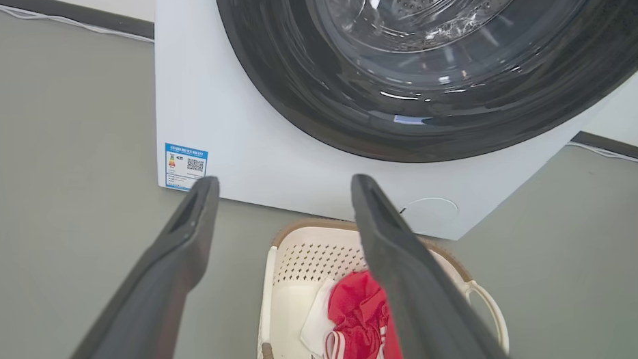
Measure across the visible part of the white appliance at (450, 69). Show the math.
Physical size ~ 58.8 cm
Endpoints: (156, 69), (635, 69)
Apparent size = 635 - 156 = 479 px
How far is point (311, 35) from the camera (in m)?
0.401
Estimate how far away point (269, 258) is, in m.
0.415
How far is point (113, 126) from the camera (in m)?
0.718
